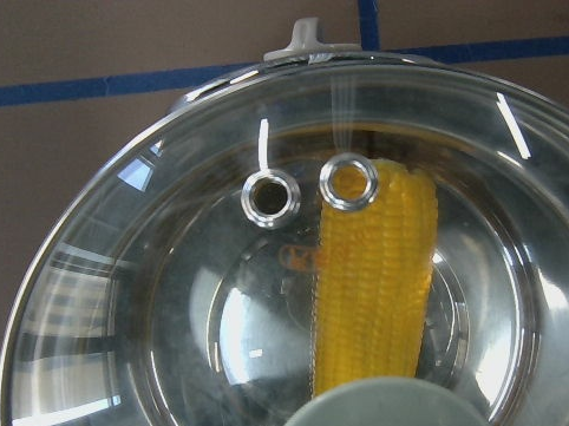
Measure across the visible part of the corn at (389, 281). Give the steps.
Physical size ~ 4.7 cm
Edge pixels: (317, 274), (429, 285)
Size in the image = sqrt((429 - 317)**2 + (285 - 274)**2) = 113 px
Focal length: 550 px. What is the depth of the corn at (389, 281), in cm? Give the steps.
Distance = focal length * physical size / size in the image = 550 * 4.7 / 113 = 22.9 cm
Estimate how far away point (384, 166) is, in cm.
21.3
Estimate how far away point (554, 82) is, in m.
0.308
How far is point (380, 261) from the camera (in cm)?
22.1
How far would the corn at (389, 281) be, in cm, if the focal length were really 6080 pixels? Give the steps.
Distance = focal length * physical size / size in the image = 6080 * 4.7 / 113 = 252.9 cm
